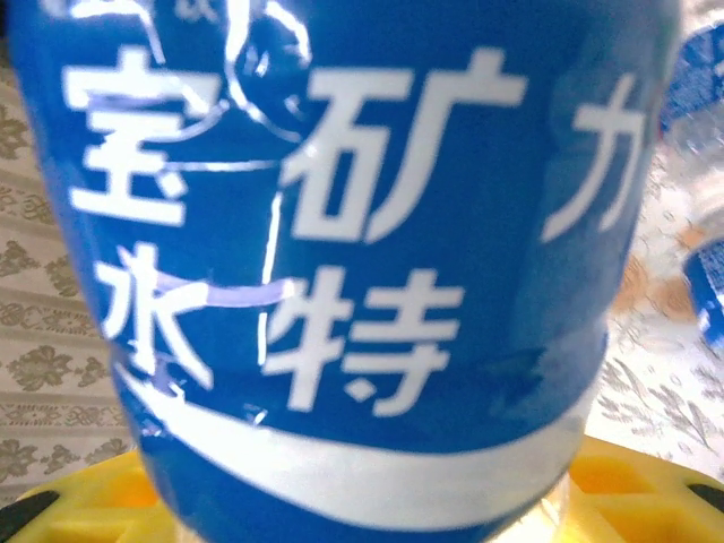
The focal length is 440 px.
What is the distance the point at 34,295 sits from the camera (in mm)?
568

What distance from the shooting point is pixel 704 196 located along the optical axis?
26.8cm

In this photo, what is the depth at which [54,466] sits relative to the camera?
0.65 metres

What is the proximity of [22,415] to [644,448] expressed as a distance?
728 millimetres

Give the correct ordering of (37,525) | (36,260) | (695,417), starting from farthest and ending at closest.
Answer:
(36,260) > (695,417) > (37,525)

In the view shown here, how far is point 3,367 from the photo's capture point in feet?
1.87

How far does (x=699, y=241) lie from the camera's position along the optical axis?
26.4 cm

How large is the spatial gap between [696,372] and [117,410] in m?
0.74

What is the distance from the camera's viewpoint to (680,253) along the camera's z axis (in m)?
0.27

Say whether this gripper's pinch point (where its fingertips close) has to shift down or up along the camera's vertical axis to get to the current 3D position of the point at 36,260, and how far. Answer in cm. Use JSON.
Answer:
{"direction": "up", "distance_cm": 4.9}

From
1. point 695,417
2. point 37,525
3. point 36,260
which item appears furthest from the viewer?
point 36,260

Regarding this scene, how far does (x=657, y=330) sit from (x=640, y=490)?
249 mm

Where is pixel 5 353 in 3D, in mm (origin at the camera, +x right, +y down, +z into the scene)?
(-467, 107, 566)

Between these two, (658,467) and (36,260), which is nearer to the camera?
(658,467)

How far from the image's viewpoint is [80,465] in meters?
0.67

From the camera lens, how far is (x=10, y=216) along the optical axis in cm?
52.8

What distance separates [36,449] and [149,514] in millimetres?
752

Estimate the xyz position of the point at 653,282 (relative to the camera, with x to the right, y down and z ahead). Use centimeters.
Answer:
(18.1, 0.7, 27.5)

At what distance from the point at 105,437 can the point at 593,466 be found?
0.80m

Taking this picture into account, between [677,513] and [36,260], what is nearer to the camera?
[677,513]

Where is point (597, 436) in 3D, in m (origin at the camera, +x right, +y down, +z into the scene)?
(0.146, 0.104, 0.275)

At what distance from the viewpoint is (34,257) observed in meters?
0.56

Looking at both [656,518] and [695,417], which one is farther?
[695,417]

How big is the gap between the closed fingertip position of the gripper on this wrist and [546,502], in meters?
0.04

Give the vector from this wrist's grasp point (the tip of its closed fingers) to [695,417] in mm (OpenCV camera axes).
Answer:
(184, 47, 152)

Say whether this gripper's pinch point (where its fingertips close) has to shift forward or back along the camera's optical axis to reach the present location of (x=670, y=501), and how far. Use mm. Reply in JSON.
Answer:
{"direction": "back", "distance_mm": 36}
